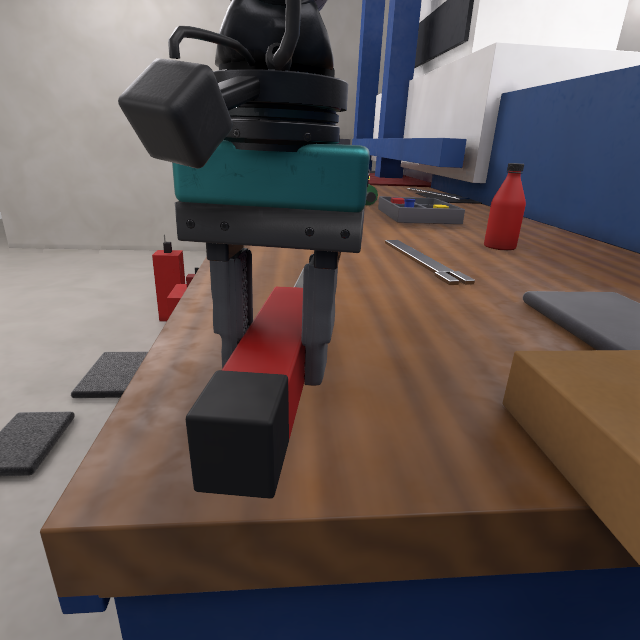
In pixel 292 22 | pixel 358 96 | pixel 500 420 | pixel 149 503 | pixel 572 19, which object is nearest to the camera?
pixel 292 22

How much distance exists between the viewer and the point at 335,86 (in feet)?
0.64

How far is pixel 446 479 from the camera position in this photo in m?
0.28

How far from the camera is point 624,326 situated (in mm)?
484

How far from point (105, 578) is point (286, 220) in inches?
8.80

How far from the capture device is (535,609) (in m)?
0.32

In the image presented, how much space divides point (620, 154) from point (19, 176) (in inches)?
182.03

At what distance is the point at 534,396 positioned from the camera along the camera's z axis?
12.31 inches

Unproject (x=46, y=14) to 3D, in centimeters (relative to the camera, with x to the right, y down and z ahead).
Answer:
(-221.8, -247.8, 351.4)

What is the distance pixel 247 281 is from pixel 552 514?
22.9cm

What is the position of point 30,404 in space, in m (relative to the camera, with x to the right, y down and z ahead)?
(-1.216, 0.355, 1.821)

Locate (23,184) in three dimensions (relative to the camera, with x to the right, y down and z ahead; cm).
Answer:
(-272.2, -124.4, 397.9)

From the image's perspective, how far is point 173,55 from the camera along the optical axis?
5.38 inches

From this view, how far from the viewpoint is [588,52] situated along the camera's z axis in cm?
148.2

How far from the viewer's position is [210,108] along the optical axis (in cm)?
14.0

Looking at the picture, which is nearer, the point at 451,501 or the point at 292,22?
the point at 292,22

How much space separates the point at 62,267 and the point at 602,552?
4160 millimetres

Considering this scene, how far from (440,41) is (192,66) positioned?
8.158 ft

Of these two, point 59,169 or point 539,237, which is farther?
point 59,169

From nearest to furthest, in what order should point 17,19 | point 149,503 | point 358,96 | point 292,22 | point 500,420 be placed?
point 292,22, point 149,503, point 500,420, point 358,96, point 17,19

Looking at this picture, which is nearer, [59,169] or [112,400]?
[112,400]

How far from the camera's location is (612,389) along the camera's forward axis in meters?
0.29

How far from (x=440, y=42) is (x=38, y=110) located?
3.47 metres
